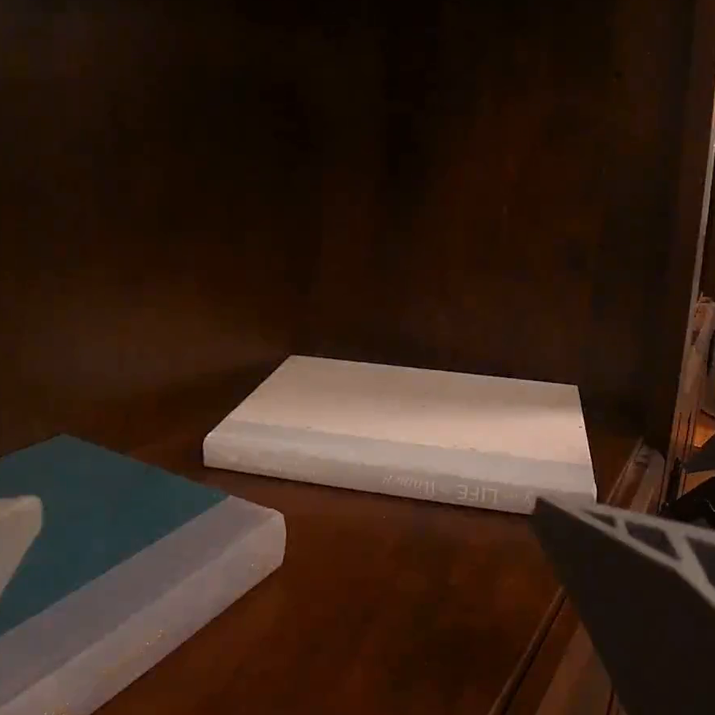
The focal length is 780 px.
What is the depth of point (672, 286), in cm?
54.5
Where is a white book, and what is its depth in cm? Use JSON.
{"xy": [344, 424], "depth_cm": 52.0}
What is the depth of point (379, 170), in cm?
66.9
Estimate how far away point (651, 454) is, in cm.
55.0
